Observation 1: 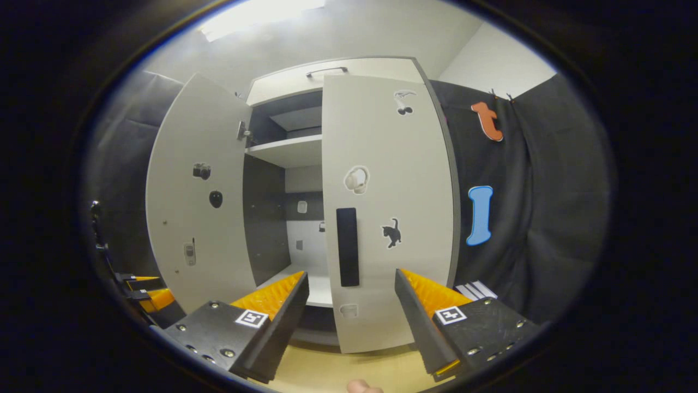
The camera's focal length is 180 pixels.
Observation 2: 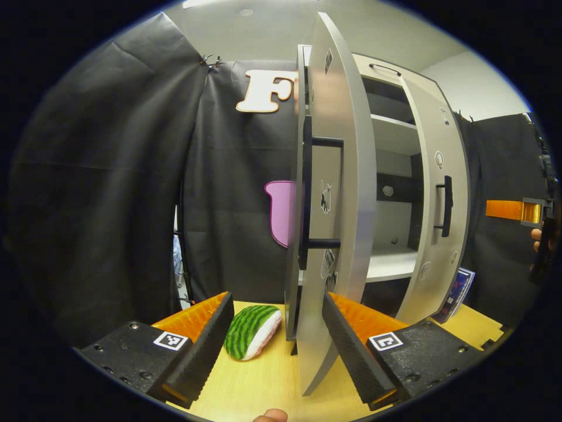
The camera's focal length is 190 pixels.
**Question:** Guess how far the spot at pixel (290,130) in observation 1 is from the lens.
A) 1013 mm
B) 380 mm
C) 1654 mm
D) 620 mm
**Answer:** D

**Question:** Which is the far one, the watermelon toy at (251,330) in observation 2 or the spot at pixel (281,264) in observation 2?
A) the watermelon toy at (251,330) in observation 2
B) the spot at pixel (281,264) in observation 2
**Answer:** B

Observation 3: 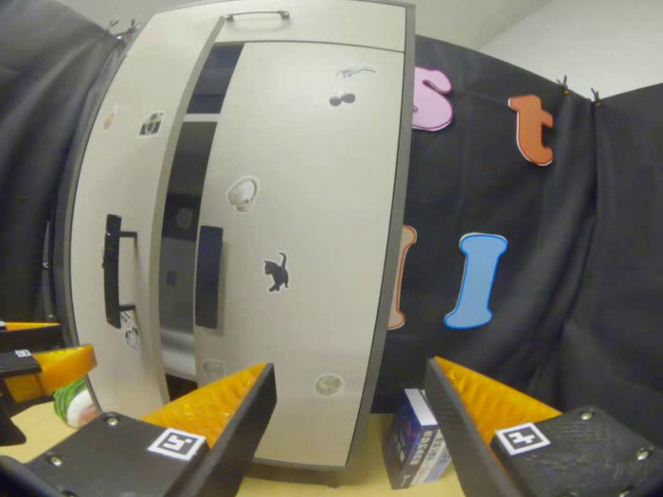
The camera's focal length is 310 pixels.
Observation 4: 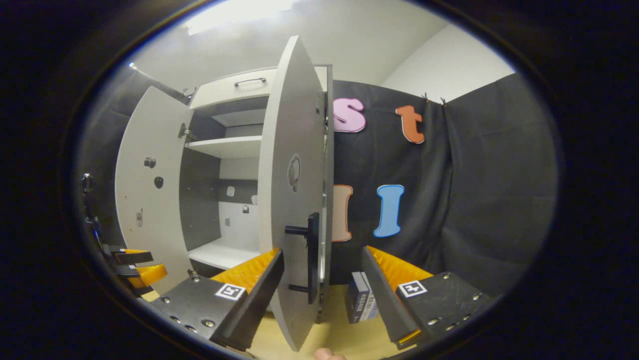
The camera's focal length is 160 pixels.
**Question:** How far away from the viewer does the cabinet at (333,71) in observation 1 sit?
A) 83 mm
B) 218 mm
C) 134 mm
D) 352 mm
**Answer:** D

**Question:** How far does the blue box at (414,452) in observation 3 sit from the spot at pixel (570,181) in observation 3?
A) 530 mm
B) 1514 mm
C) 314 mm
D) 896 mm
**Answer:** D

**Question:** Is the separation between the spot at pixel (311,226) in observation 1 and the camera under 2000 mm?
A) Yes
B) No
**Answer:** A

